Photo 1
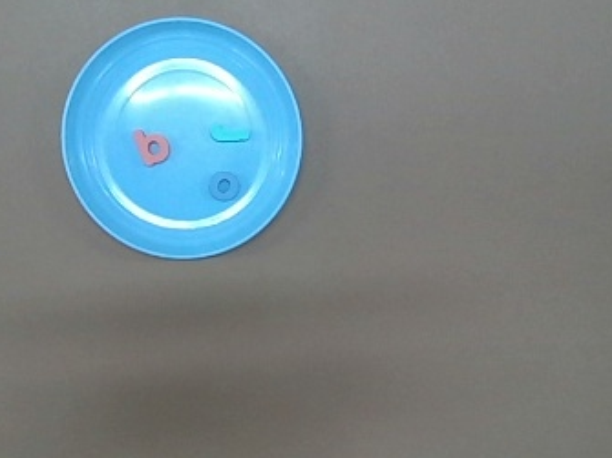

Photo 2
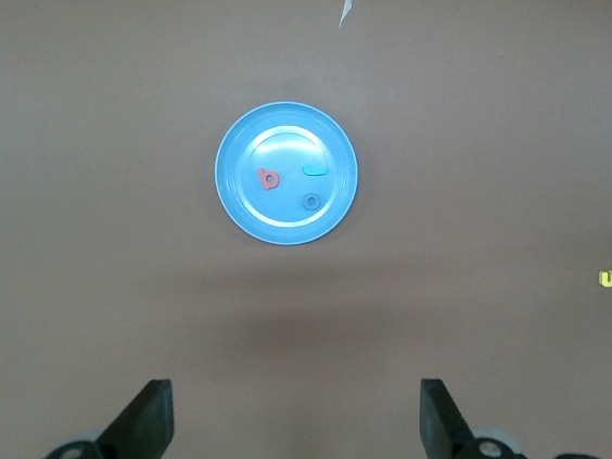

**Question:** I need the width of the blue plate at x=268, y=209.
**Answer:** 7.8 in

